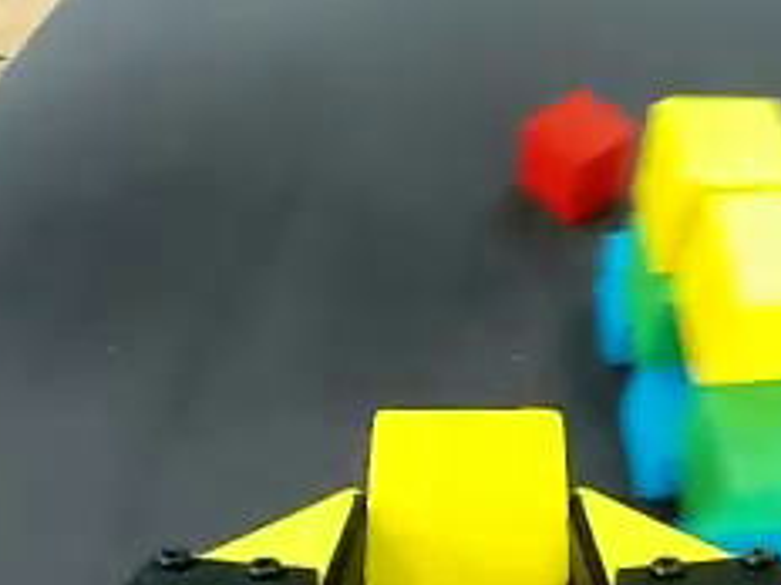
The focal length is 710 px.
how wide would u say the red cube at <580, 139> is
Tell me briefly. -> Best guess: 1.7 in.
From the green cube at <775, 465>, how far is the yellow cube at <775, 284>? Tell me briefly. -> Best guess: 1.5 in.
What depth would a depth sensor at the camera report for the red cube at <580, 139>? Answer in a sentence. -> Its depth is about 9.7 in.
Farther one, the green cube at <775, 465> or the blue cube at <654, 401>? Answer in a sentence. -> The blue cube lies farther out.
